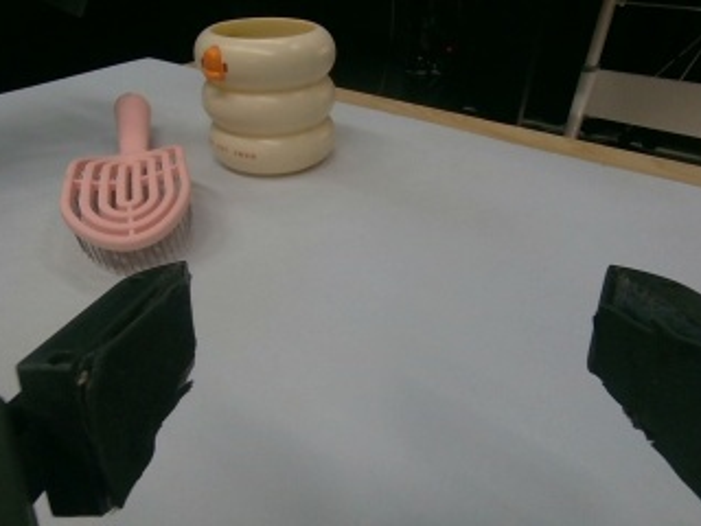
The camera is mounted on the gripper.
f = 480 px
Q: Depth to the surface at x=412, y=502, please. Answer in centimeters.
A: 16.7 cm.
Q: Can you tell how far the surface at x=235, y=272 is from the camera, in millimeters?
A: 272 mm.
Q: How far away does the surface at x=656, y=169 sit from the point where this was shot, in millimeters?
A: I'd say 406 mm.
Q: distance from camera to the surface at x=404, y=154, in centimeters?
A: It's 40.4 cm away.
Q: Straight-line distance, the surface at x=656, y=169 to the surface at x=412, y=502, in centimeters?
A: That's roughly 37.5 cm.
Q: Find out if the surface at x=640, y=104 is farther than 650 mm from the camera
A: Yes
